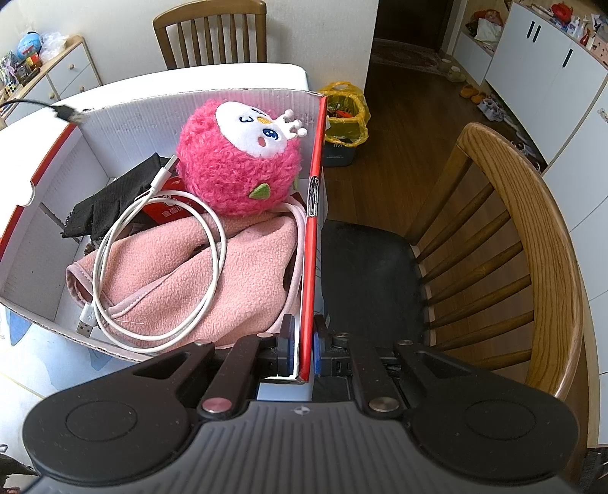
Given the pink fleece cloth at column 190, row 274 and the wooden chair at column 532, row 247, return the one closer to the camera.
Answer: The pink fleece cloth.
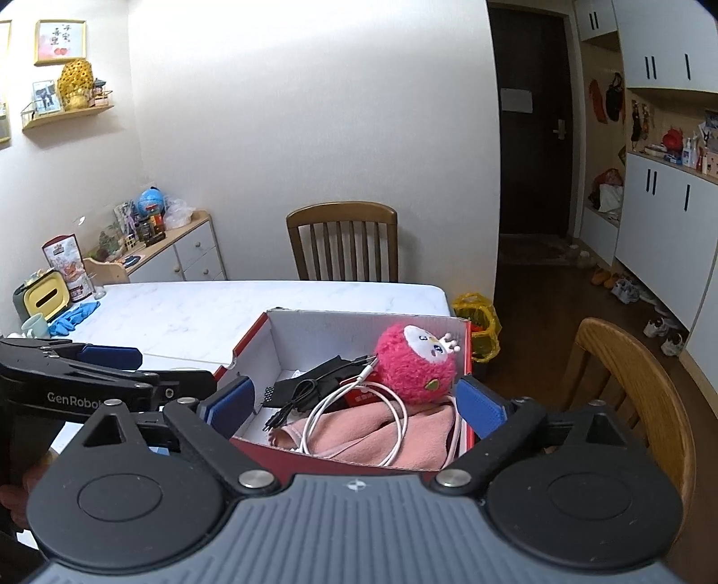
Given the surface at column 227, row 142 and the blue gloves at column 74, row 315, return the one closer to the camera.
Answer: The blue gloves at column 74, row 315.
